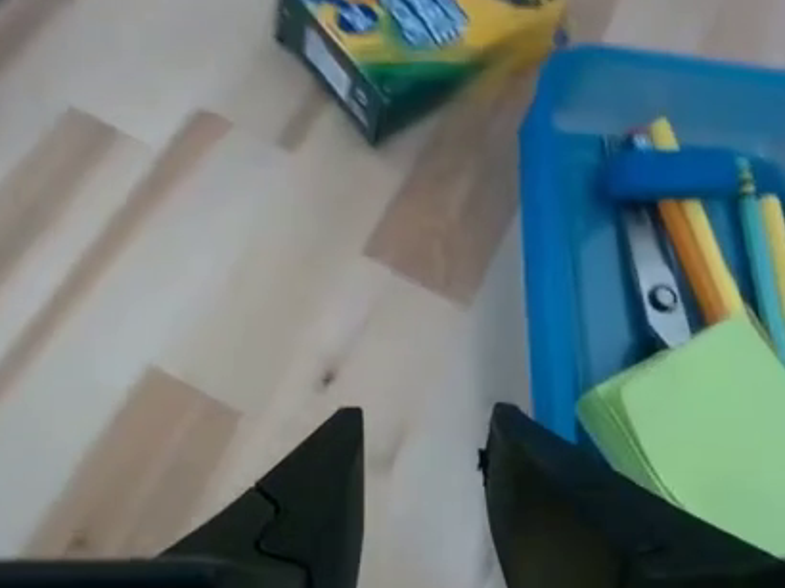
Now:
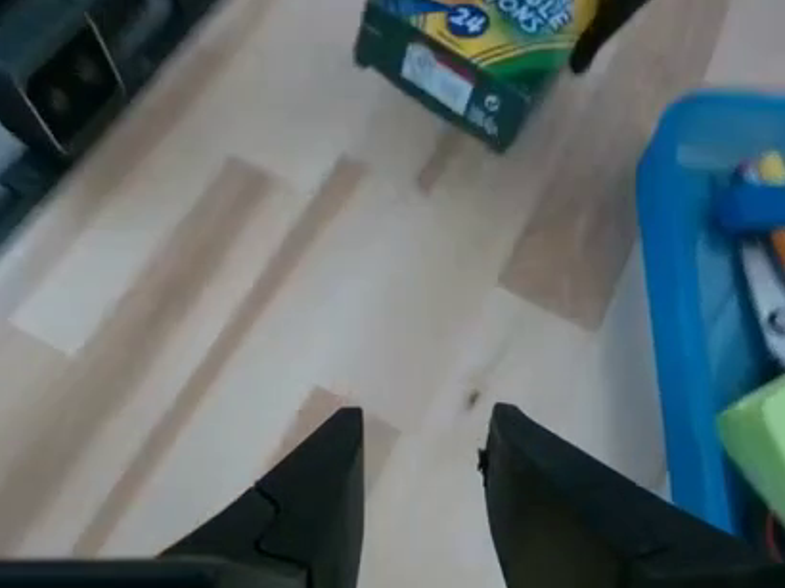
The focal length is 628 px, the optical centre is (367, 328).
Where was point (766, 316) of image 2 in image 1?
[648, 292]
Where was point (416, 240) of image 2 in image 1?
[276, 203]
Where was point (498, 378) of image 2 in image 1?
[357, 356]
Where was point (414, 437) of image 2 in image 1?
[259, 422]
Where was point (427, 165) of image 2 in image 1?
[293, 121]
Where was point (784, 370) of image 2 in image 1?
[662, 347]
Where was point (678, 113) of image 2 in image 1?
[568, 69]
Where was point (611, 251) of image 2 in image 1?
[490, 220]
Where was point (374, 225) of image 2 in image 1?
[229, 186]
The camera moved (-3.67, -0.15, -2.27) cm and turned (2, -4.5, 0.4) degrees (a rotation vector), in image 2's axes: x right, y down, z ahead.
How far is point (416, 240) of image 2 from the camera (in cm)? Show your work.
In image 1: (276, 203)
Lens distortion: small
Without the rotation = (276, 203) rotated by (-2, 4.5, -0.4) degrees = (326, 227)
Parallax in x = 326 − 416 = -90 px
Pixels from centre = 326 − 367 = -41 px
Depth = (focal length × move right − pixels from centre × move ahead) ÷ parallax = (628 × (-3.67) − (-41) × (-2.27)) ÷ (-90) = (-2304.76 − 93.07) ÷ (-90) = -2397.83 ÷ (-90) = 26.6 cm
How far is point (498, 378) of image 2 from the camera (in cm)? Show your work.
In image 1: (357, 356)
Lens distortion: small
Without the rotation = (357, 356) rotated by (-2, 4.5, -0.4) degrees = (407, 378)
Parallax in x = 407 − 498 = -91 px
Pixels from centre = 407 − 367 = 40 px
Depth = (focal length × move right − pixels from centre × move ahead) ÷ parallax = (628 × (-3.67) − 40 × (-2.27)) ÷ (-91) = (-2304.76 − (-90.8)) ÷ (-91) = -2213.96 ÷ (-91) = 24.3 cm
